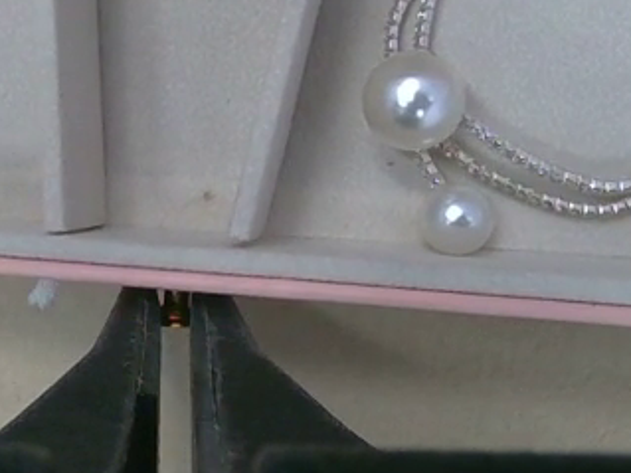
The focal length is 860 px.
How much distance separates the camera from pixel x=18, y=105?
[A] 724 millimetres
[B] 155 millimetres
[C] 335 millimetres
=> [B] 155 millimetres
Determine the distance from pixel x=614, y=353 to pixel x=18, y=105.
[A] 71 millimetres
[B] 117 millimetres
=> [B] 117 millimetres
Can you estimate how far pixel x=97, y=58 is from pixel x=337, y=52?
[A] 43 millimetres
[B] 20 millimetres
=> [A] 43 millimetres
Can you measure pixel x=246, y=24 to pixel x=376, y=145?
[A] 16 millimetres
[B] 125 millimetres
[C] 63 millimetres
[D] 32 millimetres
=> [D] 32 millimetres
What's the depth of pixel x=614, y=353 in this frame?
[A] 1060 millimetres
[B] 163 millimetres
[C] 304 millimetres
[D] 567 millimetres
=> [B] 163 millimetres
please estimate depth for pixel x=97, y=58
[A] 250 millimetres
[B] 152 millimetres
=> [B] 152 millimetres
